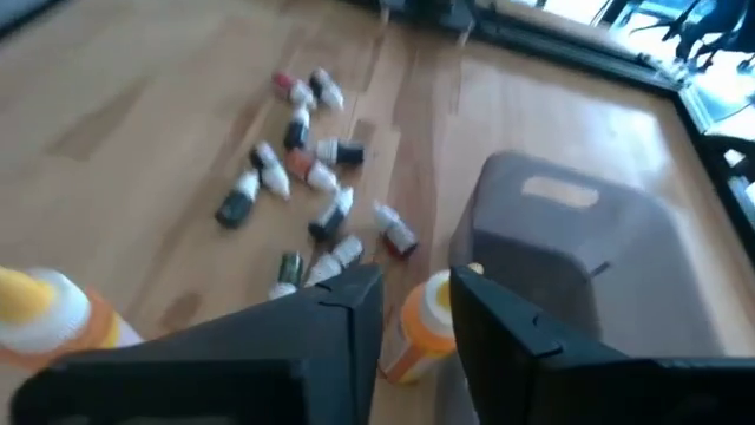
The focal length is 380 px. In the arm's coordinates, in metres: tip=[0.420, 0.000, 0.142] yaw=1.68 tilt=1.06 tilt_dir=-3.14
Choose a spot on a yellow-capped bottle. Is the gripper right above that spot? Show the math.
Yellow-capped bottle: at (421, 328)
Going straight down, the gripper lands at: (351, 404)
Gap right in the picture ≈ 0.020 m
Gap up in the picture ≈ 0.014 m
Picture right, in the arm's axes = (cos(yaw), sin(yaw)) = (cos(1.68), sin(1.68)) = (-0.109, 0.994)
Picture up, in the arm's axes = (-sin(yaw), cos(yaw)) = (-0.994, -0.109)
Move = gap right × picture right + gap up × picture up = 0.020 × (-0.109, 0.994) + 0.014 × (-0.994, -0.109) = (-0.016, 0.018) m
New position = tip + move = (0.420, 0.000) + (-0.016, 0.018) = (0.404, 0.018) m
Length of the move = √((-0.016)² + 0.018²) = 0.024 m
Lined up (within 0.02 m)? 0.024 ≥ 0.02, so no
